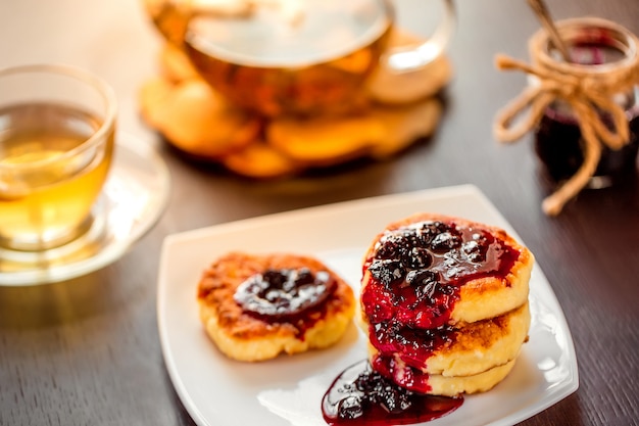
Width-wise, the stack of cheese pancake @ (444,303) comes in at 2.9 in.
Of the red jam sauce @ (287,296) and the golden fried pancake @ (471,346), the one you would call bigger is the golden fried pancake.
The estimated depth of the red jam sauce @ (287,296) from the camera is 25.5 in.
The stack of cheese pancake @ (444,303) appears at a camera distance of 23.2 in.
